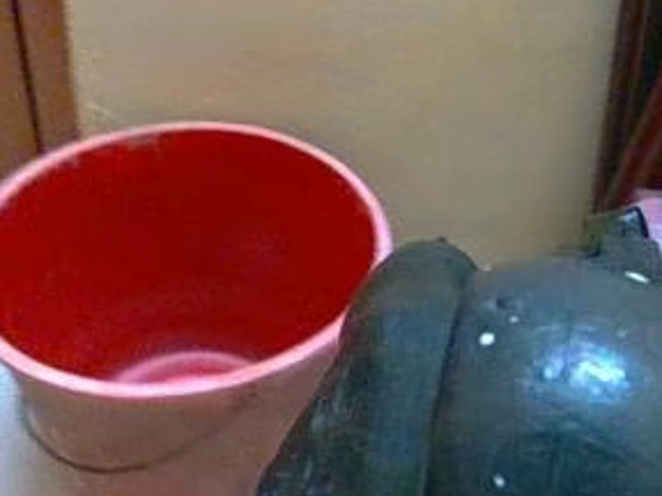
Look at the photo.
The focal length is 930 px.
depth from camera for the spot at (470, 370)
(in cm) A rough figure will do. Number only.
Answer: 6
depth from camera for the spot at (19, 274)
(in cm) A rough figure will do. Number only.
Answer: 74
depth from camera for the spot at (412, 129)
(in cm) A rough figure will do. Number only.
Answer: 83
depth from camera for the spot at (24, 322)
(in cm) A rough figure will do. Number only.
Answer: 74
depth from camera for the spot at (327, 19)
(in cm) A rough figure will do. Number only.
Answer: 74
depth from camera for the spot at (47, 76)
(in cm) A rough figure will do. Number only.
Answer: 79
